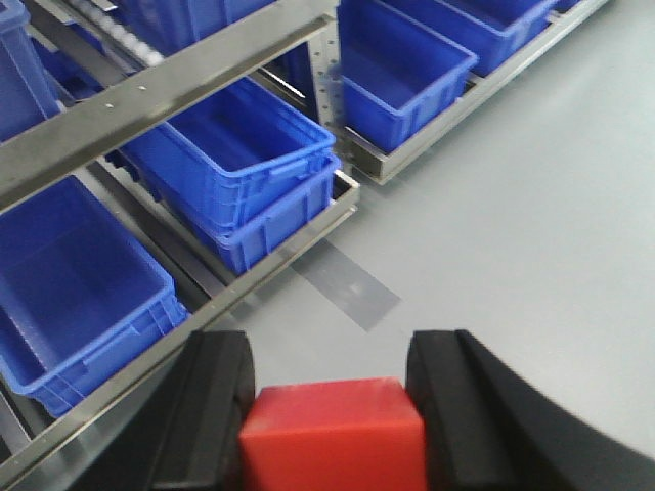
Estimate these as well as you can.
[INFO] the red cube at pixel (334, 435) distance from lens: 3.6 in
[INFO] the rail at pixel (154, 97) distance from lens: 35.3 in
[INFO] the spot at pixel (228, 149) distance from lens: 62.3 in
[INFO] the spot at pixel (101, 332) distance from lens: 62.3 in
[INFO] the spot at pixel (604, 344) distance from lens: 42.7 in
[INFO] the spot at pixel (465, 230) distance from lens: 49.3 in
